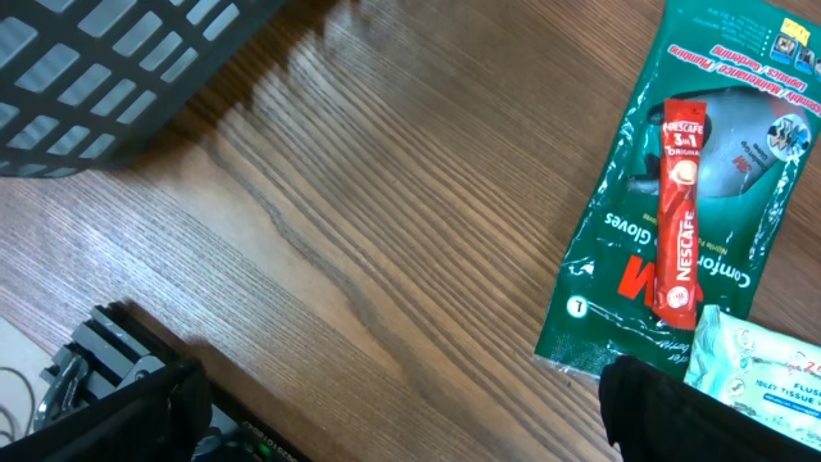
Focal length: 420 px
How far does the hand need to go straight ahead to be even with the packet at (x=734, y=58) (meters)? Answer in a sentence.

Moving straight along its axis, the tool tip reaches the level of the packet at (x=734, y=58) after 0.24 m.

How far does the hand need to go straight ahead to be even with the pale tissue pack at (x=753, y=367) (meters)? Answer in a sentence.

Moving straight along its axis, the tool tip reaches the level of the pale tissue pack at (x=753, y=367) after 0.13 m.

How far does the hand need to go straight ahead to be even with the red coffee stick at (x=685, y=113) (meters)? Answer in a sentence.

Moving straight along its axis, the tool tip reaches the level of the red coffee stick at (x=685, y=113) after 0.22 m.

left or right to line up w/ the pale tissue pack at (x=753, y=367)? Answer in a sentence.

With the gripper as reference, the pale tissue pack at (x=753, y=367) sits to the right.

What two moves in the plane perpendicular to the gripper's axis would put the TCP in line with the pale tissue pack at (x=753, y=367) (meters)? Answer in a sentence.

To line the gripper up with the pale tissue pack at (x=753, y=367) in its own frame, it should move 0.22 m to the right and 0.12 m down.

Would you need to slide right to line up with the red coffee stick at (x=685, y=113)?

Yes

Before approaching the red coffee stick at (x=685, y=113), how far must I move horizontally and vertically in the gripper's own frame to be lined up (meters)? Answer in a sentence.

To line the gripper up with the red coffee stick at (x=685, y=113) in its own frame, it should move 0.19 m to the right and 0.02 m up.

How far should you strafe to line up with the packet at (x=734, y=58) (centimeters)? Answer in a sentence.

The lateral shift required before the jaws line up with the packet at (x=734, y=58) is 22 cm to the right.

